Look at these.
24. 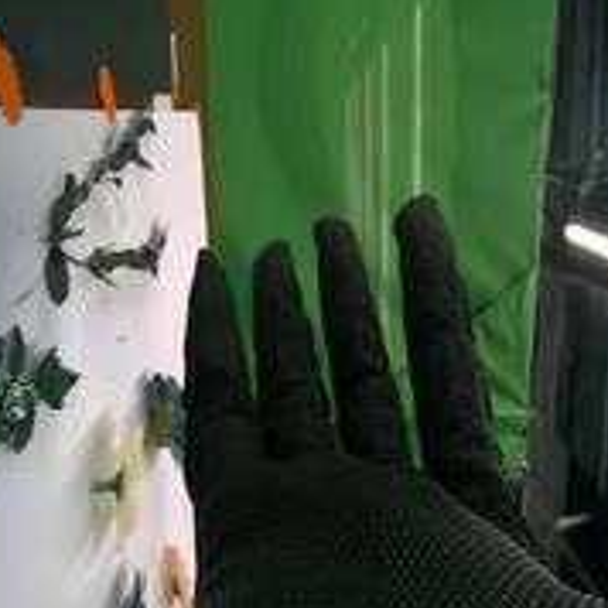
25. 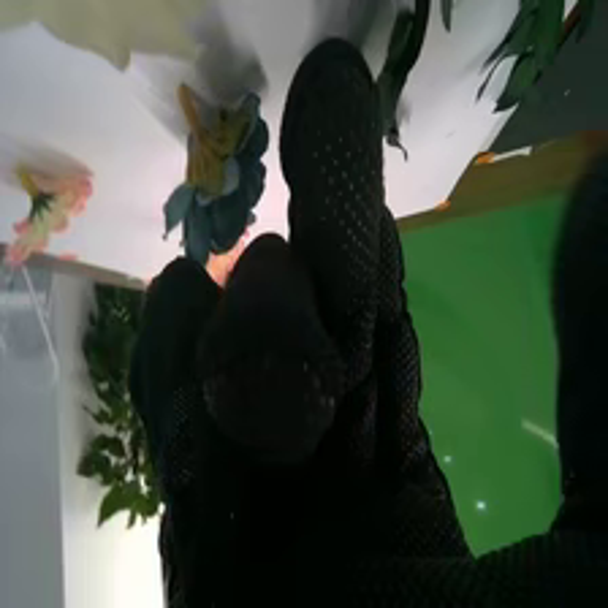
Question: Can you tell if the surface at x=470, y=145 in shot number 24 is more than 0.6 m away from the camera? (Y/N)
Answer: Y

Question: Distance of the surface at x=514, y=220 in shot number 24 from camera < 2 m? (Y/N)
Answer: Y

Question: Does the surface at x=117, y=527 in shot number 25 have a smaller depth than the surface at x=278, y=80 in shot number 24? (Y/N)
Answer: N

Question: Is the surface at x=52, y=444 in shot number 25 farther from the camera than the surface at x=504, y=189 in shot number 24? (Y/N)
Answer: Y

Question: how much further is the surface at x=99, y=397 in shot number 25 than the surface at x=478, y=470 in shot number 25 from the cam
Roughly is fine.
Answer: Approx. 1.6 m

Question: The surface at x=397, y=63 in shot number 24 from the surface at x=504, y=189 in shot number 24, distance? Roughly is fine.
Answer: Approx. 0.5 m

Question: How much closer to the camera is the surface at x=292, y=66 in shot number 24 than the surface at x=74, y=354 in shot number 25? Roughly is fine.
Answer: 1.3 m

